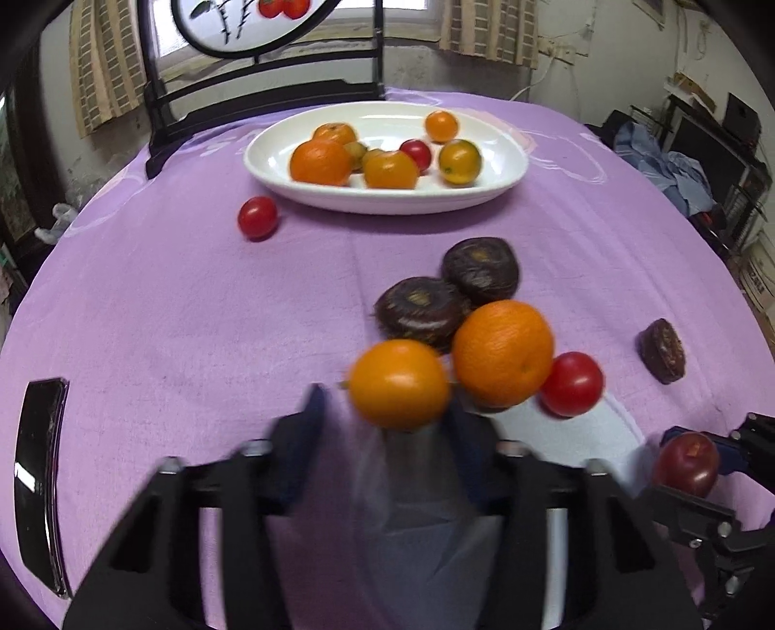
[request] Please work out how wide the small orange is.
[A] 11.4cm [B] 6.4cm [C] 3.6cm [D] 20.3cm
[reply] [C] 3.6cm
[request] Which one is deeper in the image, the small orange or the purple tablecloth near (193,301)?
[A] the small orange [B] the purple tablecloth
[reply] [B] the purple tablecloth
